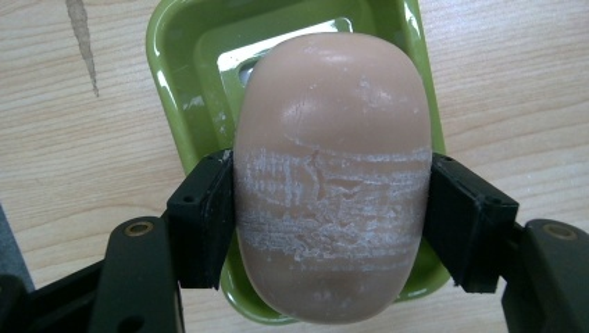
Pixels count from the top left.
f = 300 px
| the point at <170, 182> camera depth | 15.0 centimeters |
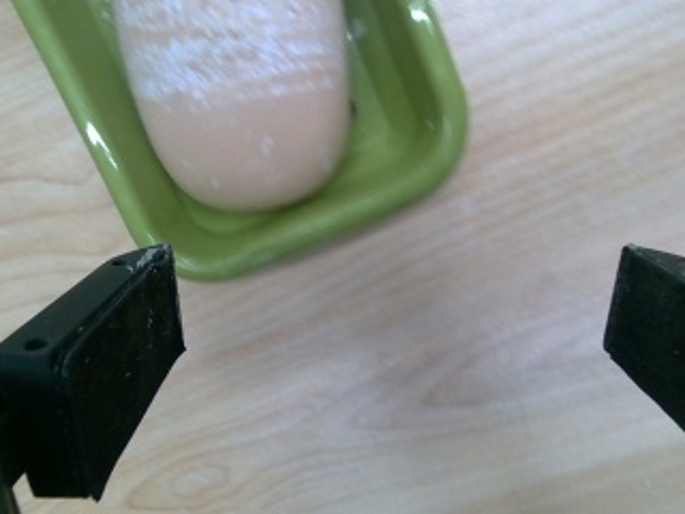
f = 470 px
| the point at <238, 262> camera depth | 12.5 centimeters |
